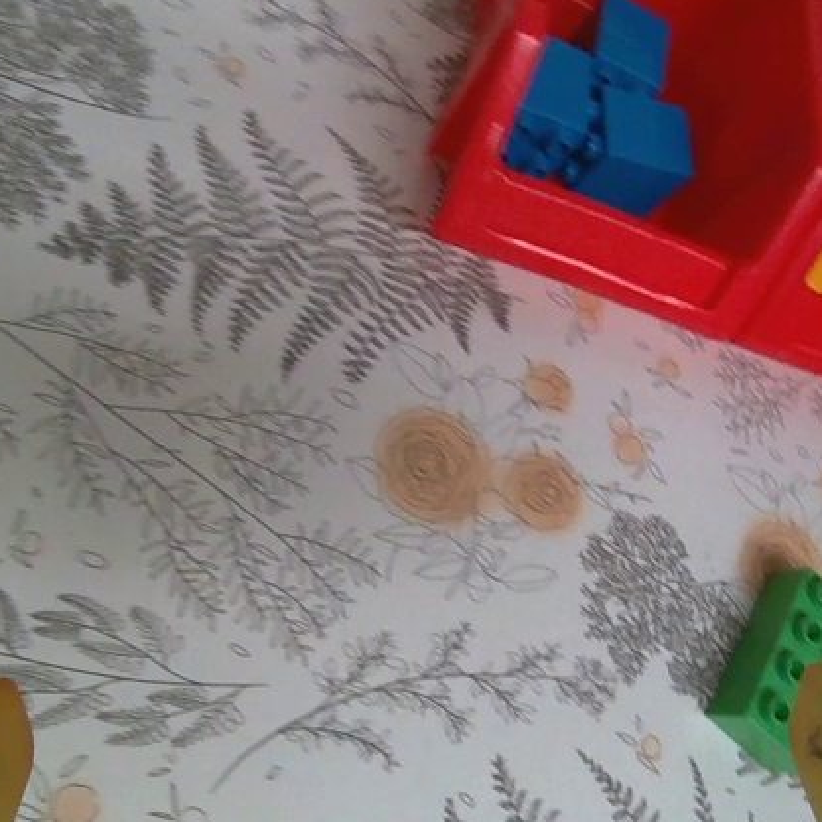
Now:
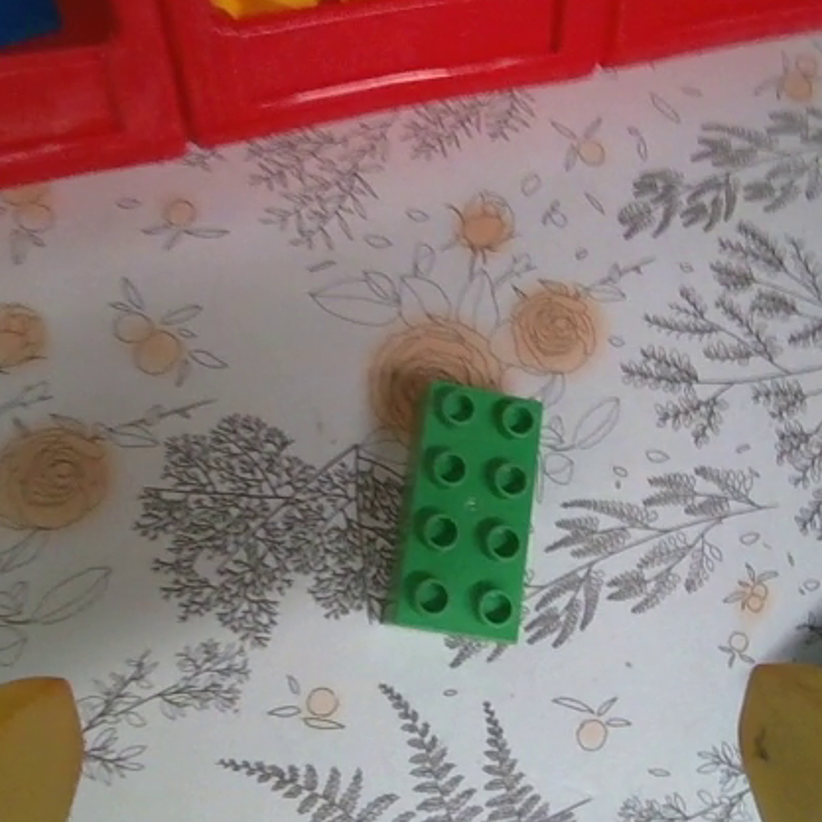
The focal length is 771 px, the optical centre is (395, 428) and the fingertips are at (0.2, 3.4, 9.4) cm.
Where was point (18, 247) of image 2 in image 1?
[572, 335]
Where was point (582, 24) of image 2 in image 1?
out of view
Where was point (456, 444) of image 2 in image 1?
[815, 617]
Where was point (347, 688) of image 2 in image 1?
[669, 747]
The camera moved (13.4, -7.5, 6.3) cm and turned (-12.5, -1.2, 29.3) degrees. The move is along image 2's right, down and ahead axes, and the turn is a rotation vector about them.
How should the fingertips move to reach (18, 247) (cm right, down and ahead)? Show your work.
Match in image 1: (572, 335)
Lens distortion: small
Corrected for the turn = (572, 335) rotated by (12.5, 1.2, -29.3) degrees = (483, 77)
Shift in x = 483 - 18 = 465 px
Pixels from centre = 483 - 395 = 88 px
Depth = (focal length * move right - pixels from centre * move ahead) / shift = (771 * 13.4 - 88 * 6.3) / 465 = (10331.4 - 554.4) / 465 = 9777 / 465 = 21.0 cm
Right of the camera = (x - centre x) * depth / focal length = (18 - 395) * 21.0 / 771 = -10.3 cm
Down from the camera = (y - centre y) * depth / focal length = (247 - 428) * 21.0 / 771 = -4.9 cm
Offset = (right, down, depth) - fingertips = (-10.3, -4.9, 21.0) - (0.2, 3.4, 9.4) = (-10.5, -8.3, 11.6) cm
Is that point where the fingertips would close? no
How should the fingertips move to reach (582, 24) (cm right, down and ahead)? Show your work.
Match in image 1: out of view, so can't triangulate
Estimated depth ≈ 21.3 cm
Right of the camera = (x - centre x) * depth / focal length = (582 - 395) * 21.3 / 771 = 5.2 cm
Down from the camera = (y - centre y) * depth / focal length = (24 - 428) * 21.3 / 771 = -11.2 cm
Offset = (right, down, depth) - fingertips = (5.2, -11.2, 21.3) - (0.2, 3.4, 9.4) = (5.0, -14.6, 11.9) cm
Is that point where the fingertips would close? no
